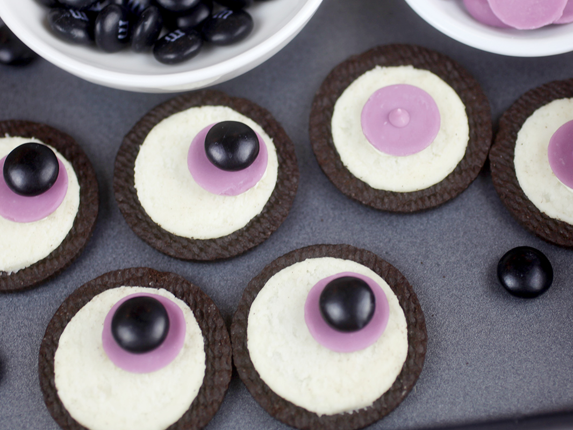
Operator: Looking at the picture, what's the actual width of the white cream filling near (308,357)? I need it in cm. No need to be exact.
Robot: 4
Operator: what is distance of the white cream filling near (308,357) to the camera
I need it in cm. No need to be exact.
Robot: 19
Operator: How wide must the gripper open to fit around the purple candy melt disc near (154,354)? I need it in cm. No need to be exact.
Robot: 2
Operator: Can you estimate how wide the chocolate cookie near (339,418) actually is? I need it in cm. No need to be exact.
Robot: 4
Operator: Test: the scattered black candy on tray near (525,272) width greater than 3 cm?
Robot: nope
